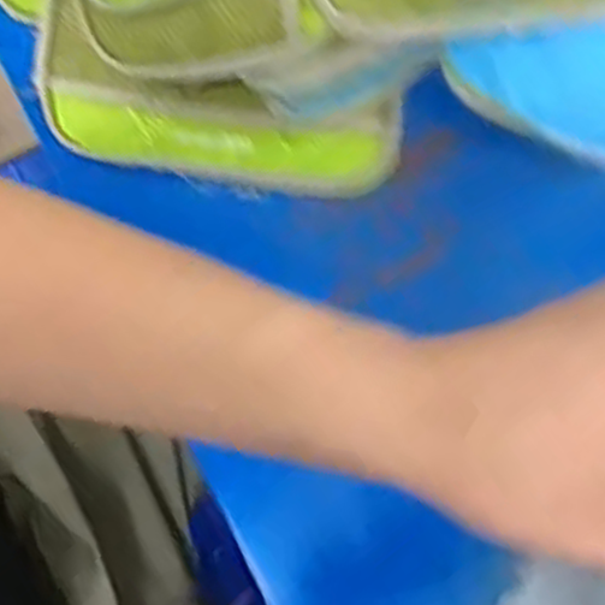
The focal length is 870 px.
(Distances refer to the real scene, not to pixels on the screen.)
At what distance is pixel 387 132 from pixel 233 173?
8.5cm

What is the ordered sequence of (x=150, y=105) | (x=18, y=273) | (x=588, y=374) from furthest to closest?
(x=150, y=105) > (x=18, y=273) > (x=588, y=374)

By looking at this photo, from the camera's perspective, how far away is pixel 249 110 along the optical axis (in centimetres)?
44.3

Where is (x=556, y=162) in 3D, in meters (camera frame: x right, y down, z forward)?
(0.134, -0.074, 0.446)

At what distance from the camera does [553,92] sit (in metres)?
0.430

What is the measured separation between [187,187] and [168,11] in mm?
104

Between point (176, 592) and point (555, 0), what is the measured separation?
0.397 m

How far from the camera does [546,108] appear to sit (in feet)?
1.421

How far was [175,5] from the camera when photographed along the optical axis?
392mm

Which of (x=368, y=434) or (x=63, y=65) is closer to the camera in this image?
(x=368, y=434)

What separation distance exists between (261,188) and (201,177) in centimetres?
3.3

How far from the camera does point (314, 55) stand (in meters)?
0.415

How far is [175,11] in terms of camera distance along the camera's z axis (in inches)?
15.64

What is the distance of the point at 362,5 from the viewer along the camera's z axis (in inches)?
15.64

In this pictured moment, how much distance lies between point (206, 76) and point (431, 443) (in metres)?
0.245

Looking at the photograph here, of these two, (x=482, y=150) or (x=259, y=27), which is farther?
(x=482, y=150)

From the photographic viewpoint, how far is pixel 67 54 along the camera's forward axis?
44.6cm

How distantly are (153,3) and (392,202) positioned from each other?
163 mm

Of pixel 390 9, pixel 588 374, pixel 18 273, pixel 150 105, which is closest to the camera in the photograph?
pixel 588 374

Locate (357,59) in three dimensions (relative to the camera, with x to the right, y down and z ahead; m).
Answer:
(0.028, -0.121, 0.420)

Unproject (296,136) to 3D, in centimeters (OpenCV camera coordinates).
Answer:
(-0.3, -8.8, 45.1)

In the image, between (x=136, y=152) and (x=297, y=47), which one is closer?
(x=297, y=47)

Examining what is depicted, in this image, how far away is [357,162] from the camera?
1.504 ft
